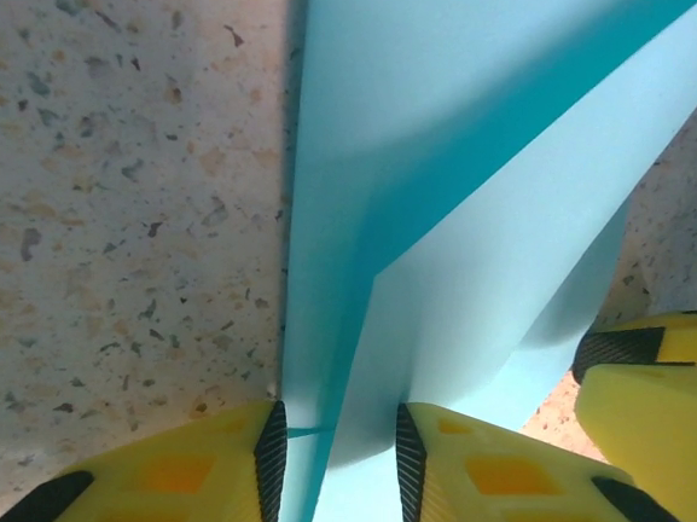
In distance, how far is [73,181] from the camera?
2.63 inches

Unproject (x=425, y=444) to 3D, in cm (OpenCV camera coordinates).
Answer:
(1.2, 2.8, 7.2)

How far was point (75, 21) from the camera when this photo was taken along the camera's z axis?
0.060 meters

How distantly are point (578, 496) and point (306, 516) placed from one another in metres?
0.072

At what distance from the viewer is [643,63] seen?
0.329 feet

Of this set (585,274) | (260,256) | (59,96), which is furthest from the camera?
(585,274)

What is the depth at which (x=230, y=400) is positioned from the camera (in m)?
0.092

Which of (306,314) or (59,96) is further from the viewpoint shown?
(306,314)

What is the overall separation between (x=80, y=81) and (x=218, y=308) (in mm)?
42

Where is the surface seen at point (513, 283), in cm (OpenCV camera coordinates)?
(3.8, 0.5, 11.0)

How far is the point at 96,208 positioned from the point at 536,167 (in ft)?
0.278

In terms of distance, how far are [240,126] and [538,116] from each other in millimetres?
61

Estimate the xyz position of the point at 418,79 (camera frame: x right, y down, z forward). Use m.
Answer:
(0.012, -0.032, 0.083)

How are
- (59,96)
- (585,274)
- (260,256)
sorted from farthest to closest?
1. (585,274)
2. (260,256)
3. (59,96)

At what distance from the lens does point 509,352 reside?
0.121 metres

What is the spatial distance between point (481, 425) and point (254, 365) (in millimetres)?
43

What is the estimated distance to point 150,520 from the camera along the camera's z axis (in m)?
0.057

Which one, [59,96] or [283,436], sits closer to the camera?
[59,96]

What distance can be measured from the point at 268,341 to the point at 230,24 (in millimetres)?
56

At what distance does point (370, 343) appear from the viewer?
9.9 centimetres

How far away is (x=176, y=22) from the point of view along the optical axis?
6.6 centimetres

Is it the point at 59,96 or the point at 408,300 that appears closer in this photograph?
the point at 59,96

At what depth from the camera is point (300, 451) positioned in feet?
0.339
